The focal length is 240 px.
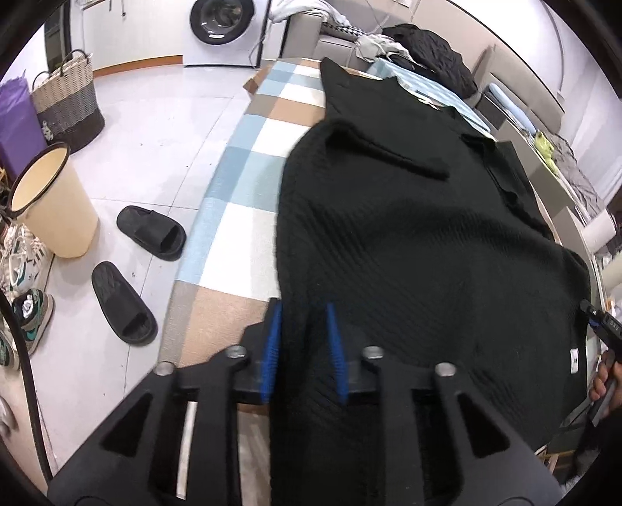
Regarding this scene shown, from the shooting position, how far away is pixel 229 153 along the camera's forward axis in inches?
8.00

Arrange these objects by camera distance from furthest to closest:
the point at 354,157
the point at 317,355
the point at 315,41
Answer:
the point at 315,41 → the point at 354,157 → the point at 317,355

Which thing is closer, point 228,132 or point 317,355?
point 317,355

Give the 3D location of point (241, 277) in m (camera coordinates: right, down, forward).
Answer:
(-0.038, 0.018, 0.143)

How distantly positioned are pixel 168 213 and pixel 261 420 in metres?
0.814

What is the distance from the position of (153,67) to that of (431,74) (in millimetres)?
2371

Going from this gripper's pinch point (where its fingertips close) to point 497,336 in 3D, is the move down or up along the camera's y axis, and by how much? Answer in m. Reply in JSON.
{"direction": "down", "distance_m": 0.047}

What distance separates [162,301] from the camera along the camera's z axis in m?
0.595

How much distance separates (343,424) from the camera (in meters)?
0.103

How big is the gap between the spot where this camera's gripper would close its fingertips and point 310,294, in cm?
1.2

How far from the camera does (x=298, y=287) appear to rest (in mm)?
133

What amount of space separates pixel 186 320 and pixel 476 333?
0.720ft

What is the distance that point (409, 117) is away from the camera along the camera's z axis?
0.321 m

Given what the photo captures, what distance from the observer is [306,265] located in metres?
0.147

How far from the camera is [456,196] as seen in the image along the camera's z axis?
233mm

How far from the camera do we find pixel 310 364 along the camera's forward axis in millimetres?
117

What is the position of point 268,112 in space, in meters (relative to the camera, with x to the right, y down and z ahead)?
(-0.043, -0.164, 0.256)

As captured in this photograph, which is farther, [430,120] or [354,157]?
[430,120]

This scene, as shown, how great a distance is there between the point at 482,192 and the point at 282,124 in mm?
287

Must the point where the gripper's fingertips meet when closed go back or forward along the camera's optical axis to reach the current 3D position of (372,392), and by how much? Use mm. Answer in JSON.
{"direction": "back", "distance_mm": 67}

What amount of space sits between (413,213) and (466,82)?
80.17 inches

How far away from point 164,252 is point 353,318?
0.684 meters

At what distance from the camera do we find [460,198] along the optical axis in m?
0.232

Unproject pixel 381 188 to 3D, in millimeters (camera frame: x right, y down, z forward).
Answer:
(71, -54, 208)

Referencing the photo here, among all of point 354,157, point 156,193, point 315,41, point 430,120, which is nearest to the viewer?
point 354,157

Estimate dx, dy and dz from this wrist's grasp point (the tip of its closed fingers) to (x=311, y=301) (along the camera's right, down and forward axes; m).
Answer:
(0.005, -0.004, 0.006)

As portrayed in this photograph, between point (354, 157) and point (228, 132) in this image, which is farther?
point (228, 132)
